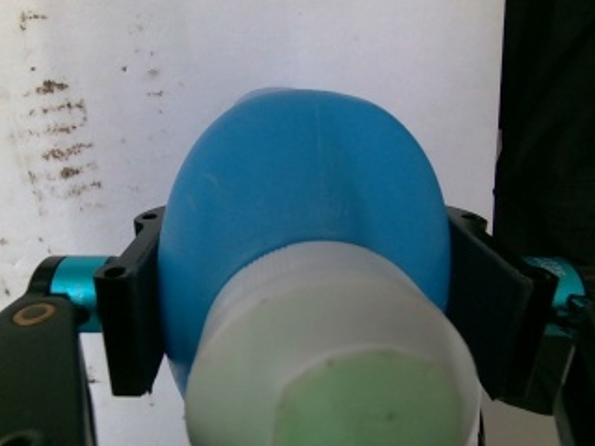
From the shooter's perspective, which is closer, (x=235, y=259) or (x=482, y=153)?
(x=235, y=259)

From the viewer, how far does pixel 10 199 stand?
217 mm

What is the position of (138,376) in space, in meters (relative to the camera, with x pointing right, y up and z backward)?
(-0.032, -0.031, -0.079)

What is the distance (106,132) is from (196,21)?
76 mm

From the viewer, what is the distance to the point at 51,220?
222 millimetres

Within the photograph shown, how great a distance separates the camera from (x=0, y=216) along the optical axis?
0.22 meters

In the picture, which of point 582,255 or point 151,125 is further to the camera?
point 582,255

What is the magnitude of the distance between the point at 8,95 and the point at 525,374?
252 mm

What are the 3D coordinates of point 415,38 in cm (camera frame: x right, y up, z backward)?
(6.2, 9.8, -21.6)

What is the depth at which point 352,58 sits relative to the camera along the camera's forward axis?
21.6cm

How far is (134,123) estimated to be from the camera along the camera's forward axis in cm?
21.3

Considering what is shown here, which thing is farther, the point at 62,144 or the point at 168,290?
the point at 62,144

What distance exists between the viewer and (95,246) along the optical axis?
9.02 inches

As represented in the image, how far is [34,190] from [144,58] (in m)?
0.10

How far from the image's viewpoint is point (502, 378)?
3.19 inches

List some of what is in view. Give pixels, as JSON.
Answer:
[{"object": "cloudy white cap", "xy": [331, 363]}]

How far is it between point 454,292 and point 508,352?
0.062 feet

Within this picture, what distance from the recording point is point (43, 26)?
0.642 ft
